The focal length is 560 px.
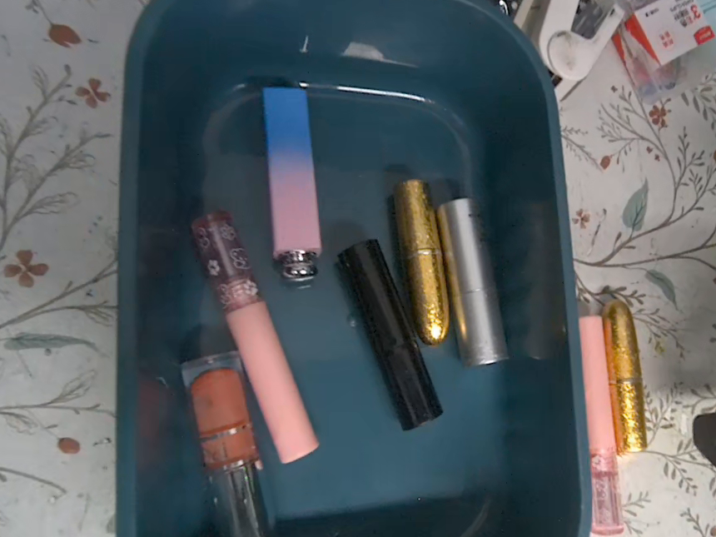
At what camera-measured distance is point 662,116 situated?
319 mm

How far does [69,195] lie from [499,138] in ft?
0.622

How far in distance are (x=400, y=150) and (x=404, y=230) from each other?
4.3cm

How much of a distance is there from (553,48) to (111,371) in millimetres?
252

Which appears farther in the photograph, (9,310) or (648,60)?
(648,60)

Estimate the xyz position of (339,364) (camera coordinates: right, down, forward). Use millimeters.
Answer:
(-7, 42, 262)

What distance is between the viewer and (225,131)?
274 mm

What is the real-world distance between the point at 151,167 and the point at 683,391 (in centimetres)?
28.3

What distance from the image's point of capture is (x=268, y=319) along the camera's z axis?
0.248 metres

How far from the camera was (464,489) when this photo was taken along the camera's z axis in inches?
10.17

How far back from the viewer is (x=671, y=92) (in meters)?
0.311

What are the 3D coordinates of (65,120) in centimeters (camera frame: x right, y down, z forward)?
(-12.1, -5.8, 26.8)

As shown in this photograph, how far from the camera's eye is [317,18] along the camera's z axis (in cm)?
24.9

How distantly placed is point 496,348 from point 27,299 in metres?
0.196

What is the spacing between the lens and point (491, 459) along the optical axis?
26.2 cm

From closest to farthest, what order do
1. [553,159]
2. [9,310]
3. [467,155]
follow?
[553,159] < [9,310] < [467,155]

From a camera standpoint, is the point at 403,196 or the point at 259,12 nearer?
the point at 259,12

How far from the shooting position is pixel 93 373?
25.1 cm

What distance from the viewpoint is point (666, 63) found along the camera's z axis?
29.8 cm

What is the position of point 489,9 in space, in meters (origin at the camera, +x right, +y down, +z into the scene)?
(0.056, -0.102, 0.234)

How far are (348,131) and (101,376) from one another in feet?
0.484

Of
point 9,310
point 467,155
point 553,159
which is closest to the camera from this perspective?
point 553,159
